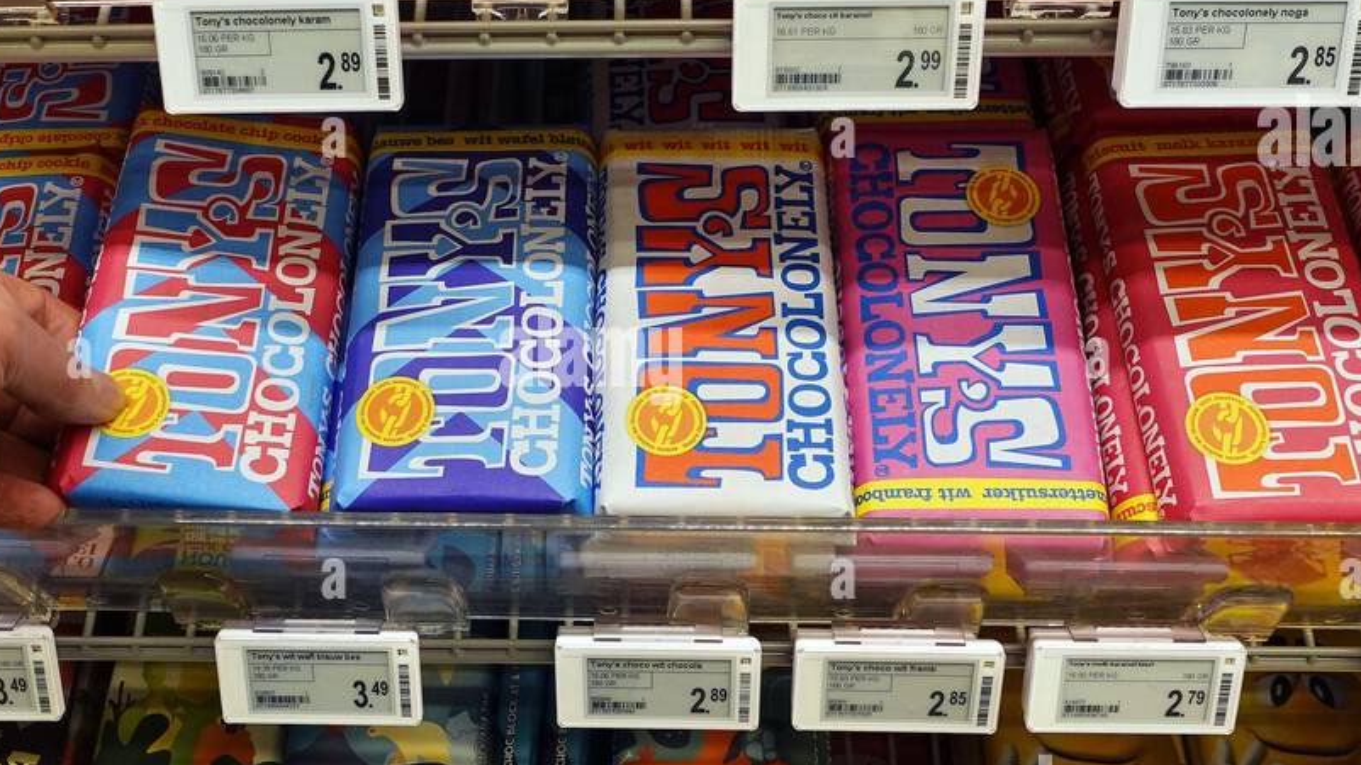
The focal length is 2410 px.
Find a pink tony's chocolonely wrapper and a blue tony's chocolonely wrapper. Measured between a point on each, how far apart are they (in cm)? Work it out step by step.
Pink tony's chocolonely wrapper: at (1249, 335), depth ≈ 85.2 cm
Blue tony's chocolonely wrapper: at (214, 319), depth ≈ 85.6 cm
Difference across the image ≈ 36.7 cm
Depth difference = 85.6 − 85.2 = 0.4 cm
Total distance = √(difference across the image² + depth difference²) = √(36.7² + 0.4²) = 36.7 cm
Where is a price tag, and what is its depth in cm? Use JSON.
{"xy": [1249, 41], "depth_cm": 75.1}
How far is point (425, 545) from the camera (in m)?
0.809
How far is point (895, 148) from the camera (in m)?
0.921
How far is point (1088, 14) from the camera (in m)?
0.786
